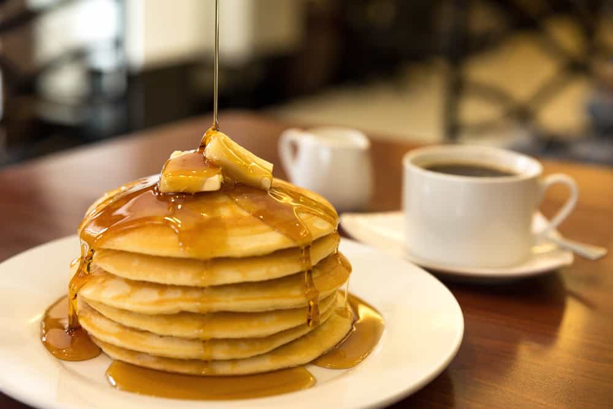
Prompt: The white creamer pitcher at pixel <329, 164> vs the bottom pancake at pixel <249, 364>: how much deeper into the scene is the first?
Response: 11.8 inches

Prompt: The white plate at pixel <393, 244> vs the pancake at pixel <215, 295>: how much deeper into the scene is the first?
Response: 8.1 inches

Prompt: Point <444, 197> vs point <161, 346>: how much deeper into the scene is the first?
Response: 6.4 inches

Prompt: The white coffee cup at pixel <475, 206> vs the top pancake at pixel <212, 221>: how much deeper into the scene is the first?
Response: 6.0 inches

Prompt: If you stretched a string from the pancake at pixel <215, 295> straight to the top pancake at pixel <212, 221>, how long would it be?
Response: 1.4 inches

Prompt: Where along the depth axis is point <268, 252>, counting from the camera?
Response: 20.4 inches

